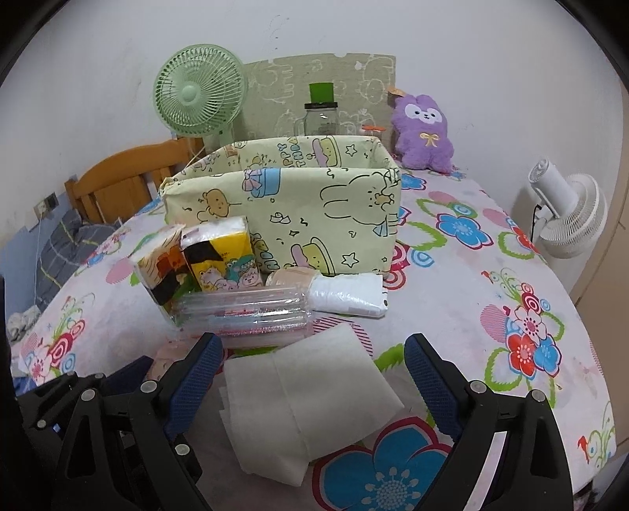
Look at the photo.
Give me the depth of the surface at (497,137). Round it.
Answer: 46 cm.
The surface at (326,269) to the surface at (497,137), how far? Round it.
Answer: 70 cm.
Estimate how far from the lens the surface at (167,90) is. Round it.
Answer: 32 cm.
